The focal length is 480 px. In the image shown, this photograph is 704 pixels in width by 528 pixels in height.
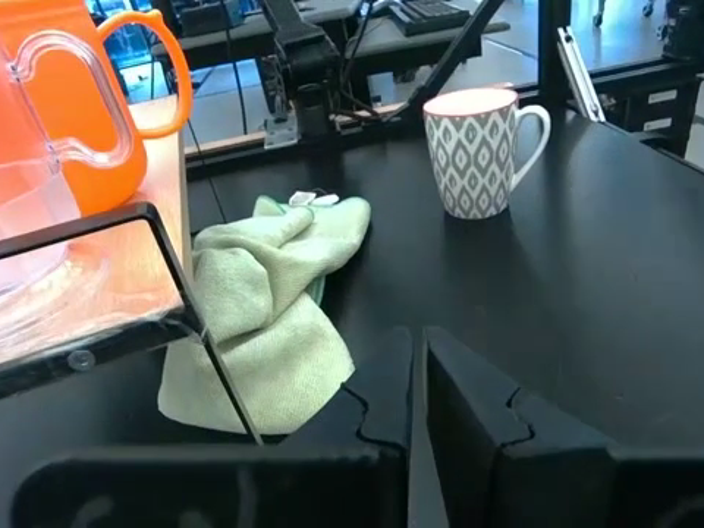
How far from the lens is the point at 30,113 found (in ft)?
0.536

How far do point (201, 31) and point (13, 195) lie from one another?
43.20 inches

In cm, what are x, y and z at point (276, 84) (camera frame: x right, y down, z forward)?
(-10.7, -25.6, 68.3)

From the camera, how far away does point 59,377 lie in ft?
0.496

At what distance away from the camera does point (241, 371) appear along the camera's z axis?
0.279 metres

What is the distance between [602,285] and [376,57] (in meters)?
0.866

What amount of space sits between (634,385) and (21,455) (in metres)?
0.386

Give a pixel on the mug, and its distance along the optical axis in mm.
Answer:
(470, 159), 418 mm

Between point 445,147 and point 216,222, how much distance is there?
0.927 feet

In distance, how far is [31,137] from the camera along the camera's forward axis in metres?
0.166

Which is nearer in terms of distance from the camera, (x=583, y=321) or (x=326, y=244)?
(x=583, y=321)

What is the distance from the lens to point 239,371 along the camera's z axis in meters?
0.279

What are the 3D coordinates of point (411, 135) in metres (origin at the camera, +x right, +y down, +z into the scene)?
(0.086, -0.185, 0.681)

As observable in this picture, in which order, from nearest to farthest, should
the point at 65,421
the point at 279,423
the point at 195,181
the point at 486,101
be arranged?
1. the point at 279,423
2. the point at 65,421
3. the point at 486,101
4. the point at 195,181

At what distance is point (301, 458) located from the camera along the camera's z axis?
1.39 inches

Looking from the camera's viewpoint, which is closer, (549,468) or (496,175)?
(549,468)

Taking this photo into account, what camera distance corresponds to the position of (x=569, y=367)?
286mm

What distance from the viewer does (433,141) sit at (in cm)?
43.2

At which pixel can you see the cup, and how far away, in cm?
[0,213], 14.5 cm
